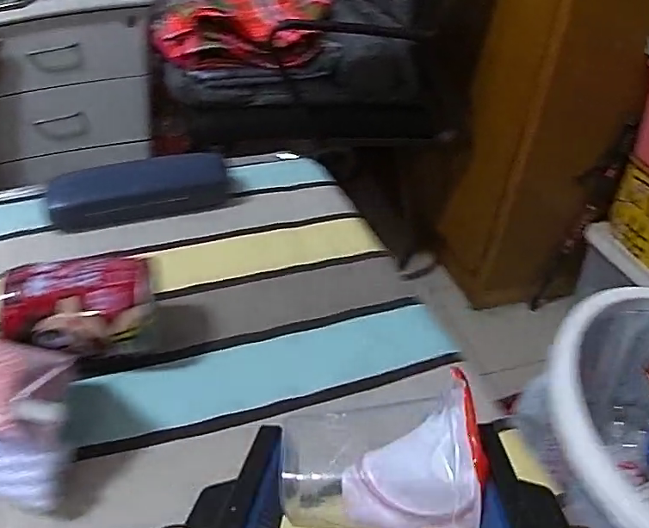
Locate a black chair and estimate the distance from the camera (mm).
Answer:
[373, 37], 826 mm

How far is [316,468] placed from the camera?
10.5cm

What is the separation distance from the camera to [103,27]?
2.726 feet

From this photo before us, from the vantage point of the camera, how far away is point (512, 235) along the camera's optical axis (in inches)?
38.58

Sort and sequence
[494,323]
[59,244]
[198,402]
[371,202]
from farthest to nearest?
[371,202] > [494,323] > [59,244] > [198,402]

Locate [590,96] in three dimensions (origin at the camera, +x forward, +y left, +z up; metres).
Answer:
(0.819, -0.461, 0.306)

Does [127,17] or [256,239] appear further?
[127,17]

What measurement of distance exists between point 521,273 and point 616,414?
0.695 meters

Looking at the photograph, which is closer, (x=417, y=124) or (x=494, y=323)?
(x=417, y=124)

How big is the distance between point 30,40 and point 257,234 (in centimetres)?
74.7

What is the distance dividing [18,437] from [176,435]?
77 mm

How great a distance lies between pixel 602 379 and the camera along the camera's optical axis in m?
0.363

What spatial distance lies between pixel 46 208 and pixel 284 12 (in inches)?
28.79

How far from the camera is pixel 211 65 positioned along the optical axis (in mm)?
769

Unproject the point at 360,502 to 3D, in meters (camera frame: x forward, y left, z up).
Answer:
(0.101, -0.007, -0.049)

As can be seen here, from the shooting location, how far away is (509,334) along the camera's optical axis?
41.04 inches

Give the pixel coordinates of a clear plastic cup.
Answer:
[382,468]

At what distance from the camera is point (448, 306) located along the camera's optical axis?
109.5cm

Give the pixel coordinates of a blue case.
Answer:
(136, 202)

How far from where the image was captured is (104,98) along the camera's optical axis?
35.87 inches
